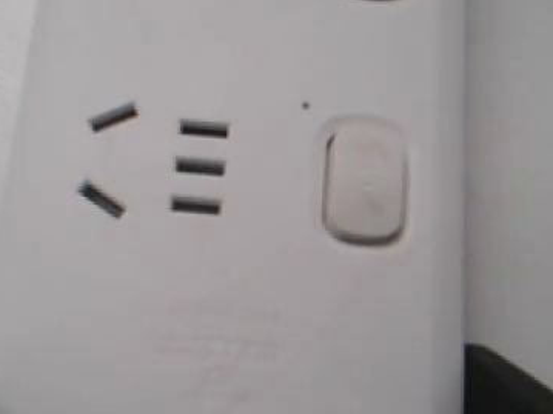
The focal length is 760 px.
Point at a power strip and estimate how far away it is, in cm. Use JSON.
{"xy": [222, 339], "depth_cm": 10.5}
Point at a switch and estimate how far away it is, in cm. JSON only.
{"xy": [365, 174], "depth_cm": 11.3}
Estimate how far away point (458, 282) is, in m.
0.113
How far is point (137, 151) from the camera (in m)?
0.113
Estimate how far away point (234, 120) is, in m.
0.115
